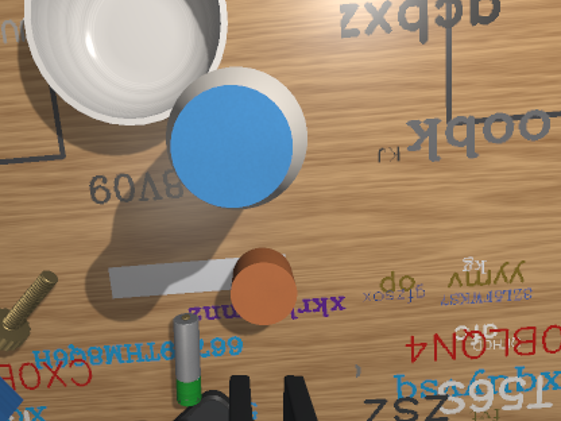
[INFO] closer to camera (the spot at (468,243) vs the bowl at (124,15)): bowl at (124,15)
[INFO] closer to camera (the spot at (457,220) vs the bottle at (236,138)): bottle at (236,138)
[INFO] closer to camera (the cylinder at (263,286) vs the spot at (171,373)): cylinder at (263,286)
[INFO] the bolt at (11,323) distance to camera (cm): 21.3
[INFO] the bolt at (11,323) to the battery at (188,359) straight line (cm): 9.7
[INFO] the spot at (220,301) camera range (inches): 9.3
